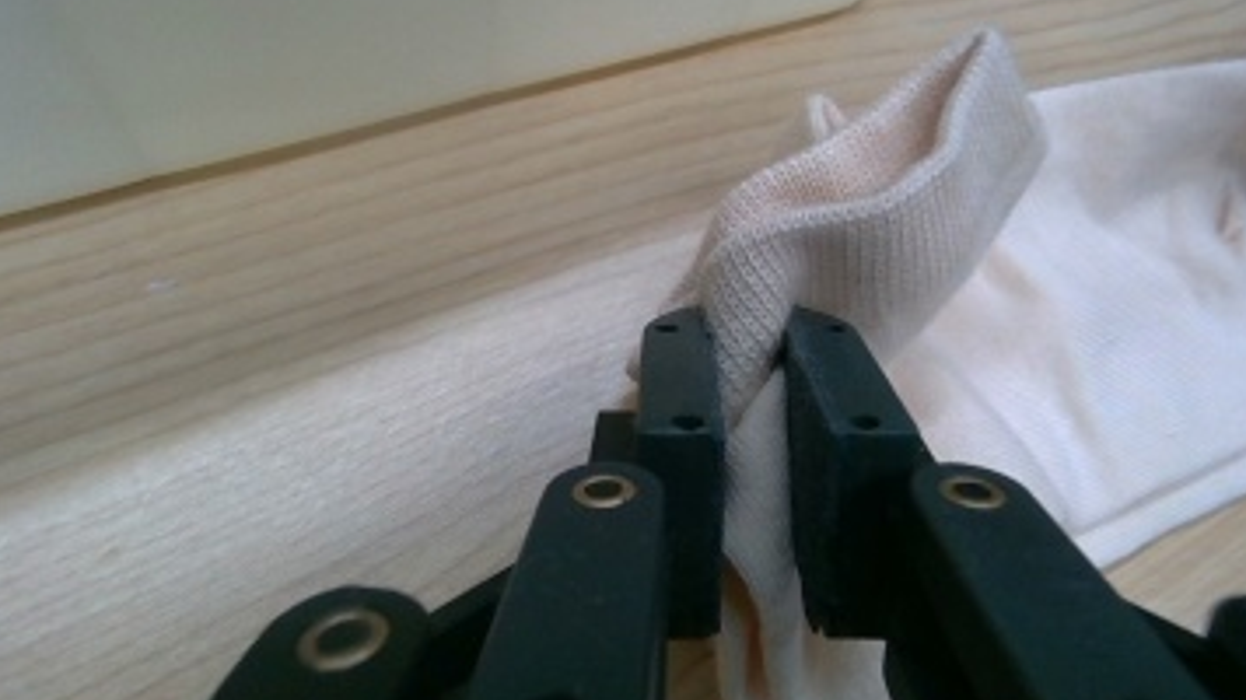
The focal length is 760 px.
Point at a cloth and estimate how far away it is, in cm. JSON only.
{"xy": [1139, 351], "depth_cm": 13.8}
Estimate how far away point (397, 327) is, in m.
0.121
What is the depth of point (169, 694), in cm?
9.1
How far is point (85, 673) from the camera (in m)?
0.091
